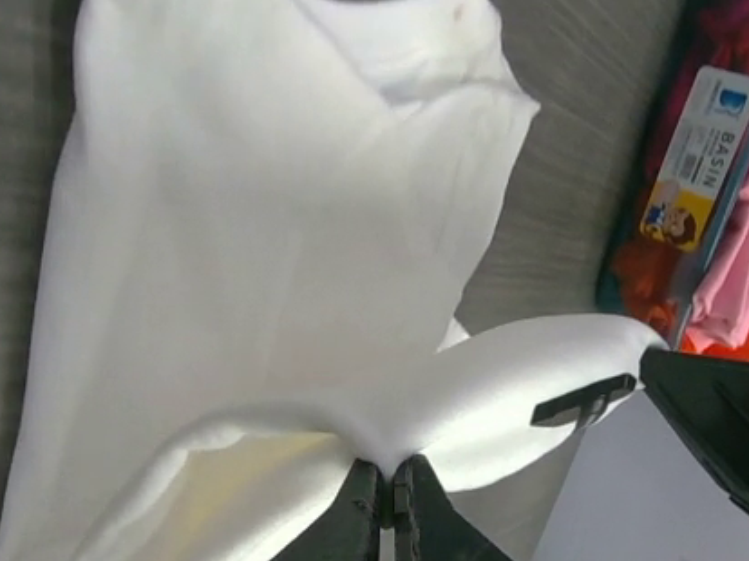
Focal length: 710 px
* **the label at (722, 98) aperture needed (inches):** 2
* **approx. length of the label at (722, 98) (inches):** 5
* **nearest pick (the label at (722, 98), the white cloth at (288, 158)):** white cloth
